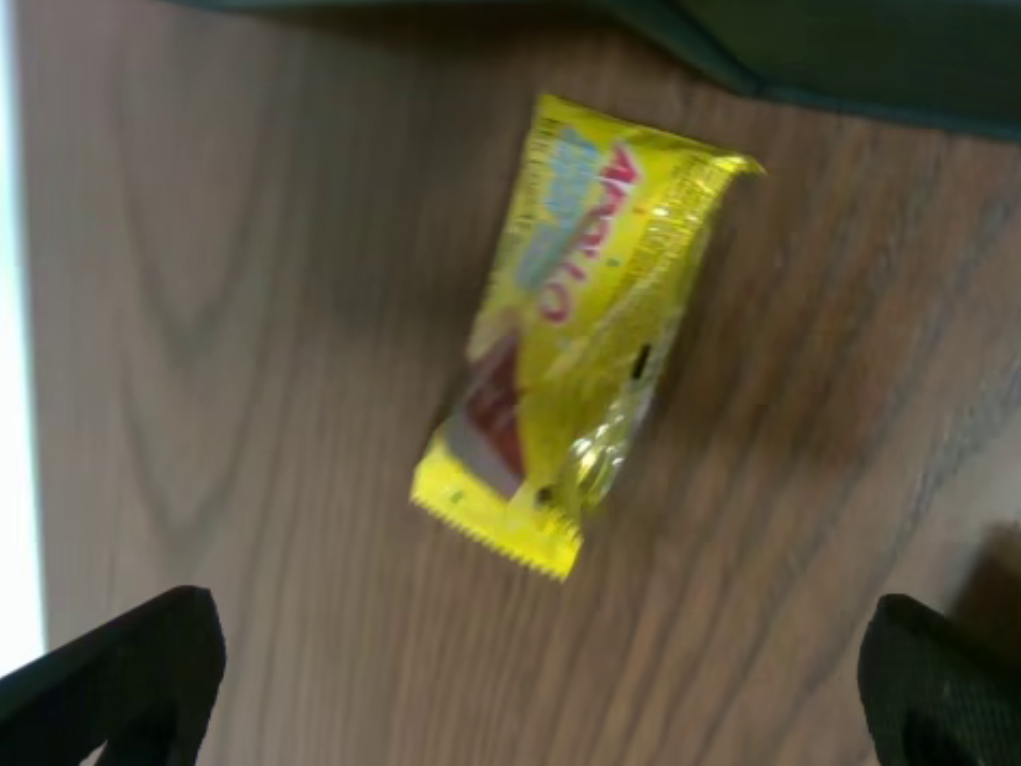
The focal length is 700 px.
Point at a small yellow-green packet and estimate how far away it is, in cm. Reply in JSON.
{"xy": [624, 183], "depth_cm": 14.4}
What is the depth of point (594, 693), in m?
0.201
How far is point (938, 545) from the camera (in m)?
0.151
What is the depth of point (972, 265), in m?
0.138
